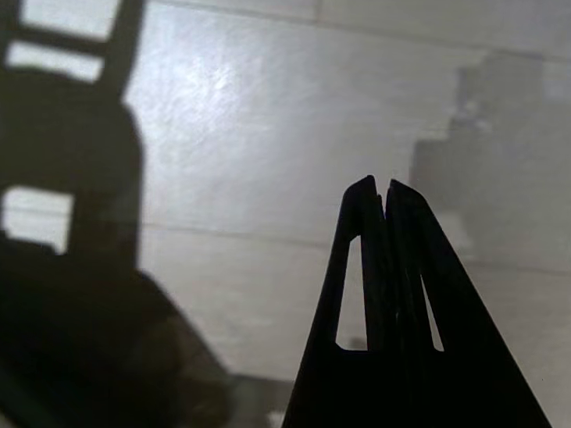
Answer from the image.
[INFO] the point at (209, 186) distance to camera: 47 centimetres
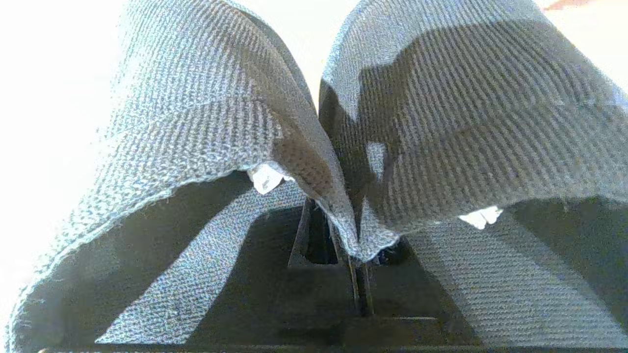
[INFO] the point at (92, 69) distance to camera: 41 centimetres
